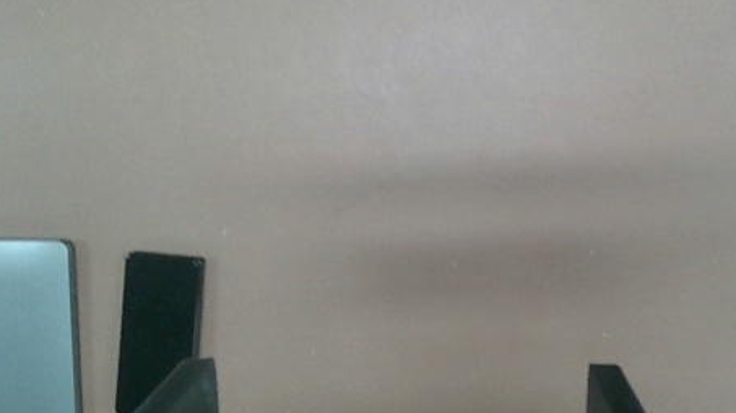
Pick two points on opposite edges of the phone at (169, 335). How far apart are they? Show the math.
Real size ≈ 7.4 cm
Endpoints: (120, 332), (198, 338)
Size in pixels = √((198 - 120)² + (338 - 332)²) = 78 px
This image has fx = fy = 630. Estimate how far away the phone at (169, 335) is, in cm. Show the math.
Distance from the camera = focal length × real size / size in pixels = 630 × 7.4 / 78 = 59.8 cm
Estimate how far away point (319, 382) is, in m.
0.593
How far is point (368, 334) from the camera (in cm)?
58.9
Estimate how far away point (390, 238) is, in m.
0.582
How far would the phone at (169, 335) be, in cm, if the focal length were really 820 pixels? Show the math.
Distance from the camera = focal length × real size / size in pixels = 820 × 7.4 / 78 = 77.8 cm
